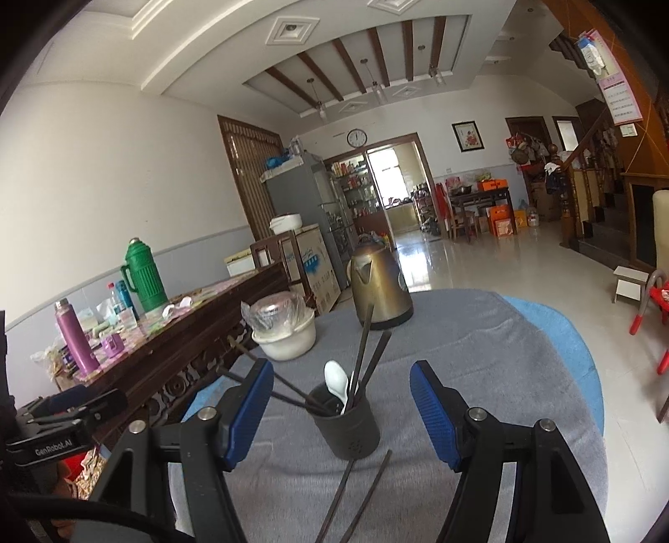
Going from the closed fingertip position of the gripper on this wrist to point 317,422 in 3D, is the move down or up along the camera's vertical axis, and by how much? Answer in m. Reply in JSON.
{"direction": "down", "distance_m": 0.124}

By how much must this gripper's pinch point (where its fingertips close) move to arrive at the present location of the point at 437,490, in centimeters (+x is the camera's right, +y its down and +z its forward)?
(11.7, 19.6, 9.2)

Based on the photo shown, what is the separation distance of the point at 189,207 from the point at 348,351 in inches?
76.39

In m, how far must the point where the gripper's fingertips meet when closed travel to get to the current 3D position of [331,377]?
0.23

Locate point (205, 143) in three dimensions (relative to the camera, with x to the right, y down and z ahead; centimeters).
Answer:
(-133.5, -152.3, 200.5)

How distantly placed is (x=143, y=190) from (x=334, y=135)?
3688mm

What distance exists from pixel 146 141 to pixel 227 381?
2.01 m

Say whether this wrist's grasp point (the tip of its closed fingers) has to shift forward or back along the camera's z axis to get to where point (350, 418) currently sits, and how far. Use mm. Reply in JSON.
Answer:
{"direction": "forward", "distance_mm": 156}

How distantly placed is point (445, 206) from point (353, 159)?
6.079ft

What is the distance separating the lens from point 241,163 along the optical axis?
2576mm

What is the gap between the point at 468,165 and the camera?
363.3cm

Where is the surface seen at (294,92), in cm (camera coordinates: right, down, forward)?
(-57.5, -264.2, 256.1)

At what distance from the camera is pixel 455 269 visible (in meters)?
2.62

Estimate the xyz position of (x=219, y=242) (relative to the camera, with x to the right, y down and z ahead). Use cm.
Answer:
(-106.8, -46.6, 211.4)

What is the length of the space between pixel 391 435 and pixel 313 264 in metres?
2.17

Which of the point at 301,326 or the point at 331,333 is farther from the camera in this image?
the point at 331,333

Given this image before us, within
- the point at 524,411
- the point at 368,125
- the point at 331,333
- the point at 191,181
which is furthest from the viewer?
the point at 368,125

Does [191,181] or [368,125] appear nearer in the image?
[191,181]

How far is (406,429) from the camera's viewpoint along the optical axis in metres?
0.34

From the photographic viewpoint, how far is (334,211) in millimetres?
3327

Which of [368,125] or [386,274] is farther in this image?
[368,125]

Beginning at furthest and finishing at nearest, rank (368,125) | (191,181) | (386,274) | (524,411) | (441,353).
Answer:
(368,125), (191,181), (386,274), (441,353), (524,411)

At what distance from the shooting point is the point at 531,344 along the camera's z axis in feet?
1.22

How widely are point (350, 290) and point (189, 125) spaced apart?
255.6 cm

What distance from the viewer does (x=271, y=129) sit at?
3.38 metres

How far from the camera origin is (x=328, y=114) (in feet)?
11.56

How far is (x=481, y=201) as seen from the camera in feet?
11.51
